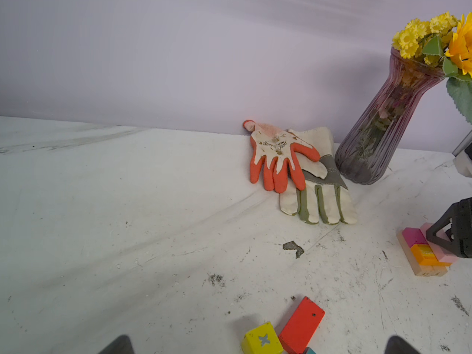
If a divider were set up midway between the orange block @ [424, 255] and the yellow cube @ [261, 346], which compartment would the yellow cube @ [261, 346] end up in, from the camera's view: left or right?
Left

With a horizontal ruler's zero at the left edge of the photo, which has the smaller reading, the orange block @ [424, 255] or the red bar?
The red bar

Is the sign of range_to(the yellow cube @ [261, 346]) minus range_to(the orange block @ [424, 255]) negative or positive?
Negative

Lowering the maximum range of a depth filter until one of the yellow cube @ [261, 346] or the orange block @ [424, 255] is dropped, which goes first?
The orange block

